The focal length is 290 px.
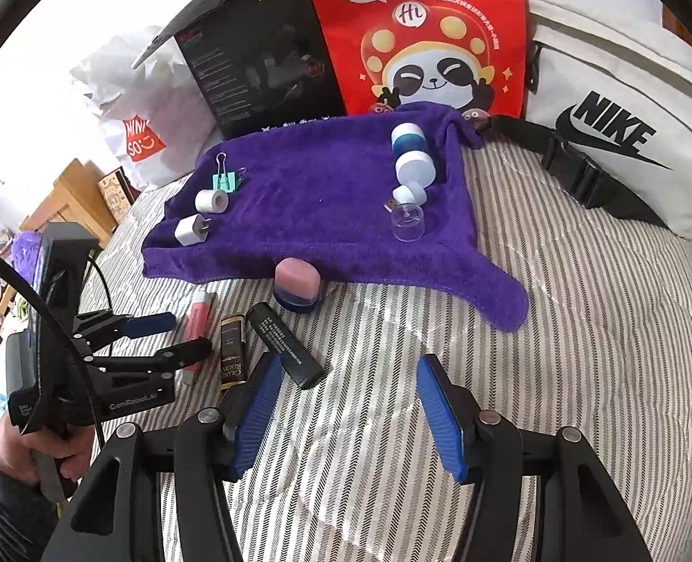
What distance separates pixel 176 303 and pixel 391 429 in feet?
0.785

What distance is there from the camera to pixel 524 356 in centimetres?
16.2

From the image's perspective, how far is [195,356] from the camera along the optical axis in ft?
0.654

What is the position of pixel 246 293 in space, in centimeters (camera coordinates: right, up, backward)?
(-8.7, -1.1, -24.8)

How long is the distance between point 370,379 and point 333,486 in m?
0.075

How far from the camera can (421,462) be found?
144mm

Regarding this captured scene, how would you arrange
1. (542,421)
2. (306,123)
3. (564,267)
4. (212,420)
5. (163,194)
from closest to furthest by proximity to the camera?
(212,420), (542,421), (564,267), (306,123), (163,194)

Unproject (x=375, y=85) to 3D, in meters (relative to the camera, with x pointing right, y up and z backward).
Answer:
(0.034, 0.231, -0.290)

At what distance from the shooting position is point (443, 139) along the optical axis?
0.271m

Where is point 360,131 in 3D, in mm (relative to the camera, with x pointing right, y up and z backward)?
(16, 177, -314)

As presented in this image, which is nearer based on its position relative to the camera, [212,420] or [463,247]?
[212,420]

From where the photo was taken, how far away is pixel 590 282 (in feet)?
0.564

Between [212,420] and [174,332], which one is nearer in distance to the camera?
[212,420]

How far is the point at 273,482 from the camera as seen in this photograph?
15.4 cm

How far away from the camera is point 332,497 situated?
142 millimetres

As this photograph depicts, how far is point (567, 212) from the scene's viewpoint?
213mm

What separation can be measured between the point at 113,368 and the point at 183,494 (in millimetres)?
153

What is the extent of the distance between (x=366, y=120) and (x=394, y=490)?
1.159 feet

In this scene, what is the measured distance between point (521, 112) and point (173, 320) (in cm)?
45.5

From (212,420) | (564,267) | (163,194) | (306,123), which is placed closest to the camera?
(212,420)

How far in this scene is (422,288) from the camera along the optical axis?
0.208 metres

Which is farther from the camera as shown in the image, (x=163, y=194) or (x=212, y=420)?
(x=163, y=194)

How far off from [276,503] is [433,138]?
357 mm
